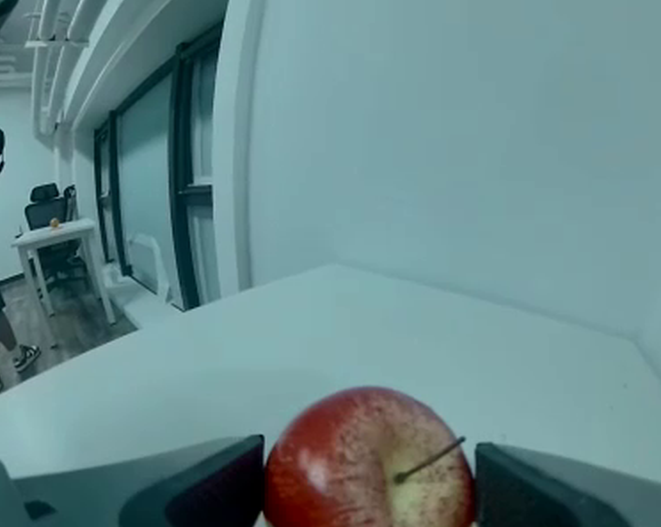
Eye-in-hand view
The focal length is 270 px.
which one is more distant the apple @ x=366, y=490 or point x=192, y=284
=> Point x=192, y=284.
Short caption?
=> Gripper holding fruit above a white surface
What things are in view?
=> A red apple, gripper fingers, a white surface, white walls, windows, a small white table, a black office chair, pipes and part of a person's leg and shoe.
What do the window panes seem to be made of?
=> They seem to be made of glass.
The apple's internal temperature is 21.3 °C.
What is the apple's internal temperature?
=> The apple's internal temperature is 21.3 °C.
